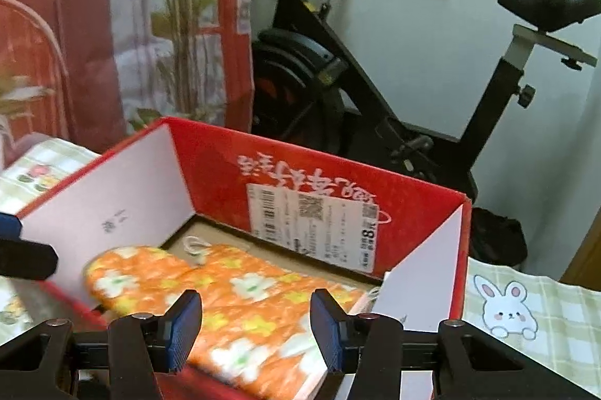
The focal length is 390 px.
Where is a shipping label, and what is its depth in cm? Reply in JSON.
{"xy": [316, 228], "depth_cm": 36.9}
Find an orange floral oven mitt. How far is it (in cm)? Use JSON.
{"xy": [242, 307], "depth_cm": 28.1}
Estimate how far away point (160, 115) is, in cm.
83.4
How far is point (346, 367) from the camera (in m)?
0.093
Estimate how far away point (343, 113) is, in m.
1.024
